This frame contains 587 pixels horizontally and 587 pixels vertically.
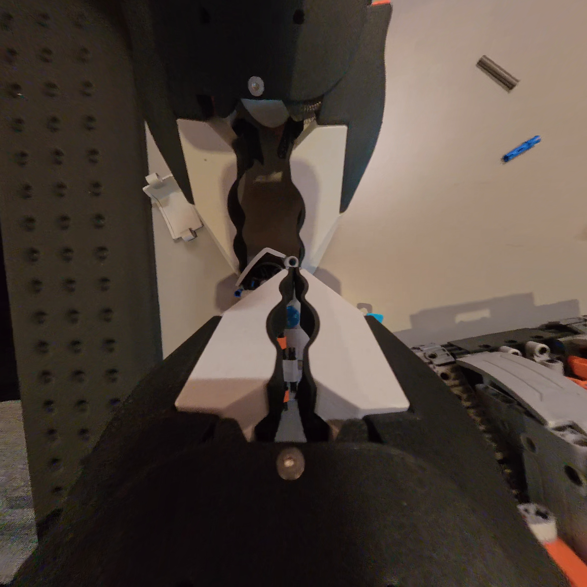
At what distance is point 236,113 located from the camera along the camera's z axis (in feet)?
0.42

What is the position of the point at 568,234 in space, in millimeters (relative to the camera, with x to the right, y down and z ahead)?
(201, -43, 180)

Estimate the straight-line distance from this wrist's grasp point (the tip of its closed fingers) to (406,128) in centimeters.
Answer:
13.6

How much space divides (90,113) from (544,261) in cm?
33.7

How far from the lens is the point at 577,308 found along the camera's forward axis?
183 millimetres

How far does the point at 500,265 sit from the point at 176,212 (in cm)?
24.5

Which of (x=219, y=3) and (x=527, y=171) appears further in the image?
(x=527, y=171)

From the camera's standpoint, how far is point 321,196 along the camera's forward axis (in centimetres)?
12.4

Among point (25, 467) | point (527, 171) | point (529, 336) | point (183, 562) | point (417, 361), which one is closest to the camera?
point (183, 562)

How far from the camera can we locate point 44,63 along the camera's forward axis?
6.44 inches

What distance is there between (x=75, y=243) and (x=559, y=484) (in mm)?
282

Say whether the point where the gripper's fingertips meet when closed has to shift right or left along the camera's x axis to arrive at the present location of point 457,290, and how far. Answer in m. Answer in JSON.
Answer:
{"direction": "right", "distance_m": 0.123}

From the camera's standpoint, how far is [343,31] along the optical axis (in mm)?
81

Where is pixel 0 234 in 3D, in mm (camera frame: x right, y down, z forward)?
(-215, -43, 181)

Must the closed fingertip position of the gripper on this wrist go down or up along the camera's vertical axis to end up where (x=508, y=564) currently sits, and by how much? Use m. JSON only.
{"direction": "down", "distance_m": 0.057}

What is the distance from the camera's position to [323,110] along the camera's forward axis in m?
0.10

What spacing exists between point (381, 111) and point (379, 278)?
11.1cm

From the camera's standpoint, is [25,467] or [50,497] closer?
[50,497]

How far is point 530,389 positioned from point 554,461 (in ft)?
0.08

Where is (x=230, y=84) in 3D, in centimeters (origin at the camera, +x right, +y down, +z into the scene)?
(-2.4, -7.9, 9.3)

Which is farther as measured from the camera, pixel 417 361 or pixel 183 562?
pixel 417 361

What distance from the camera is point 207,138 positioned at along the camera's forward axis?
10.9 centimetres

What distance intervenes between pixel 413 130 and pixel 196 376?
21.2 centimetres

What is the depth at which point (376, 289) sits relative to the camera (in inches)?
7.35

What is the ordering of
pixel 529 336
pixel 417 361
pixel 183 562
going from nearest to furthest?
pixel 183 562 < pixel 417 361 < pixel 529 336

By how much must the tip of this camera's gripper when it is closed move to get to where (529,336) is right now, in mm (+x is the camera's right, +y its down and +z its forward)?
(150, 42, 4)

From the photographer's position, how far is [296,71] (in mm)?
89
